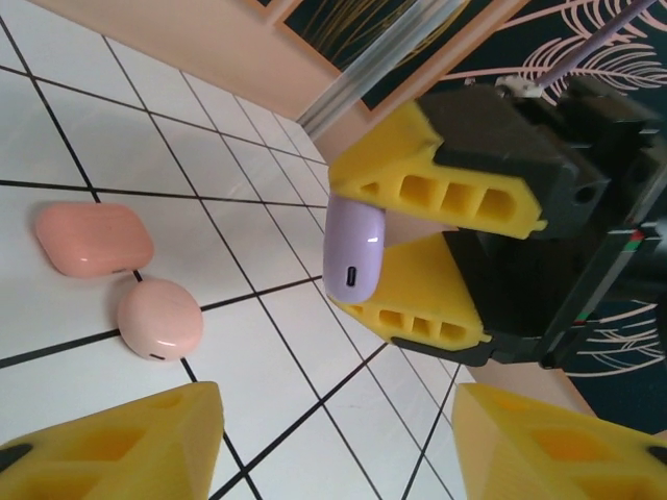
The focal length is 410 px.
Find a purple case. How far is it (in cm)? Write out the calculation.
Pixel: (355, 223)
Endpoints: (349, 303), (357, 201)
Size in the image = √((357 − 349)² + (303 − 201)²) = 102 px
True size ≈ 3.5 cm
Depth = focal length × true size ÷ size in the image = 410 × 3.5 ÷ 102 = 14.1 cm
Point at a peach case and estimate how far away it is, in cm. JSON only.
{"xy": [89, 240], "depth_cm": 21.8}
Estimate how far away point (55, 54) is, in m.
0.323
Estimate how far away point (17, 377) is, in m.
0.173
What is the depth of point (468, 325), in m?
0.158
